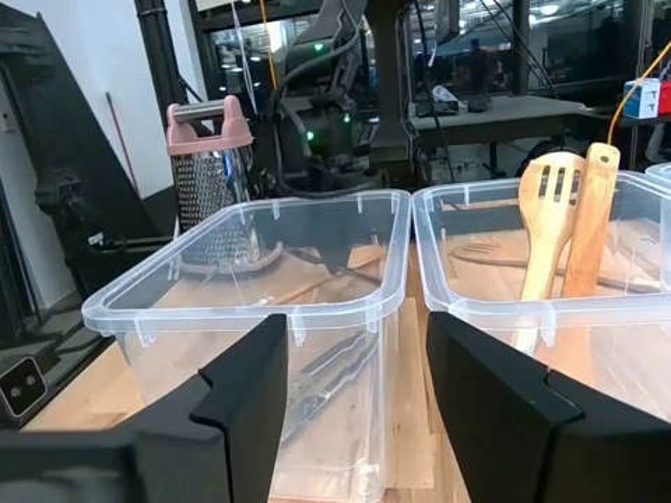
Would you say the spot at pixel (x=359, y=206) sits under 0.3 meters away from the camera? Write 1 for yes and 0 for no.
=> 0
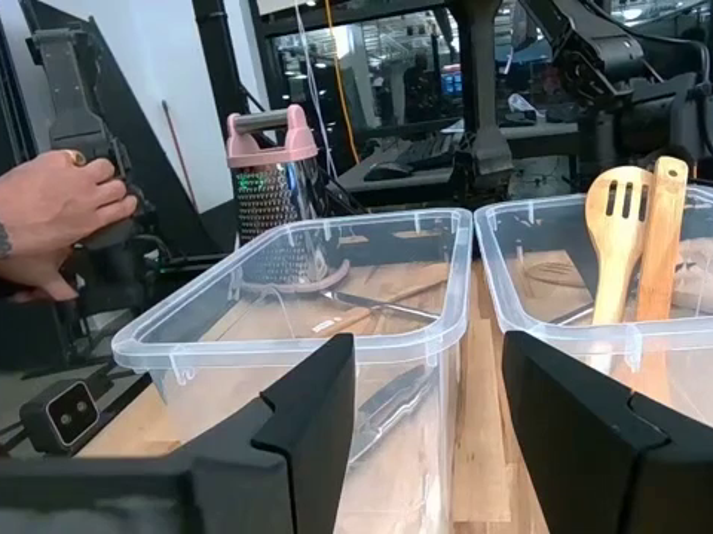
Would you say the spot at pixel (x=391, y=465) sits under 0.6 meters away from the camera? Write 1 for yes and 0 for no.
=> 1
